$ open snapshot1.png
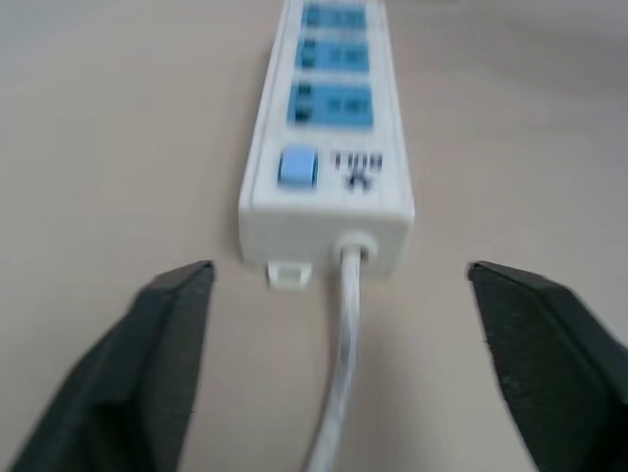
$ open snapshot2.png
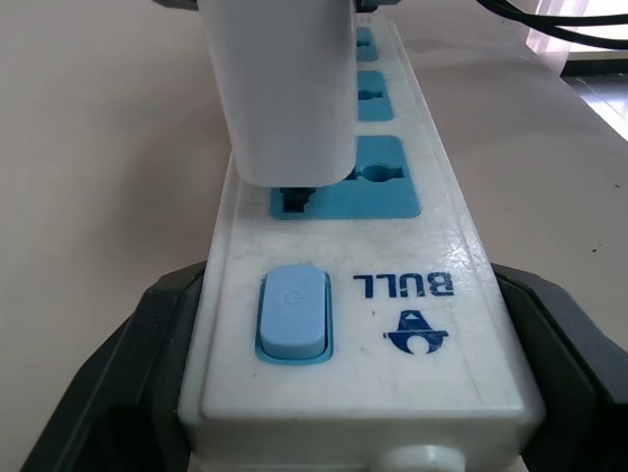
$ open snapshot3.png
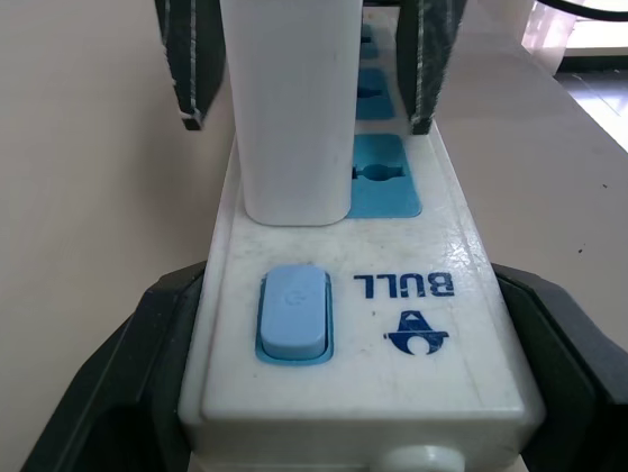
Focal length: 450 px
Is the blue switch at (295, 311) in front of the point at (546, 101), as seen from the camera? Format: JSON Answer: {"estimate": true}
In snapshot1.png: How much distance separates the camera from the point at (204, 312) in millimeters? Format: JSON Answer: {"estimate_mm": 97}
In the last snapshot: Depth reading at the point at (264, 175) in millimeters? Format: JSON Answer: {"estimate_mm": 89}
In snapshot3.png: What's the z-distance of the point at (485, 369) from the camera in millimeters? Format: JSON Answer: {"estimate_mm": 71}
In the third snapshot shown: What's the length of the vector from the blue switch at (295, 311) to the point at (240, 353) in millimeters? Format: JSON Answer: {"estimate_mm": 11}
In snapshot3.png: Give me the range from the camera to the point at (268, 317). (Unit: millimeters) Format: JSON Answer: {"estimate_mm": 74}
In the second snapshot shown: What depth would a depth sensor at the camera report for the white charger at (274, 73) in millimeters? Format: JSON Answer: {"estimate_mm": 71}
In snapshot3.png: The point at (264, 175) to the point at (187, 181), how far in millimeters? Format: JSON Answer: {"estimate_mm": 71}
